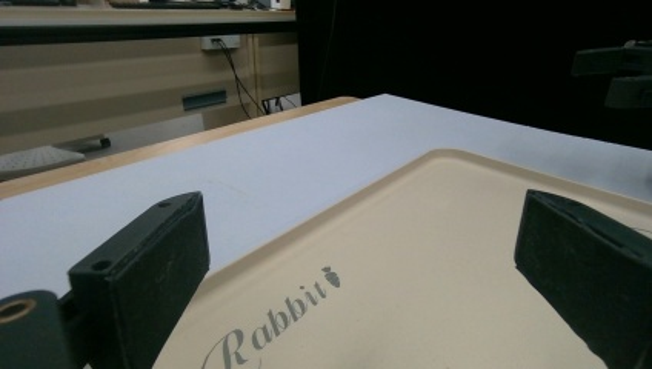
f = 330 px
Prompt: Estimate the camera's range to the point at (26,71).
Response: 99.1 cm

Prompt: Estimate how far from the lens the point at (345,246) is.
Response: 25.0 cm

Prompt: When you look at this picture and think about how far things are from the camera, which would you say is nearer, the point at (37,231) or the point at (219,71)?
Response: The point at (37,231)

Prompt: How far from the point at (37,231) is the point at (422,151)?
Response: 38.9 cm

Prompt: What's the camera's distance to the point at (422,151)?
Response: 41.9 cm

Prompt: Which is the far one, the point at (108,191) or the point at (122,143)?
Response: The point at (122,143)

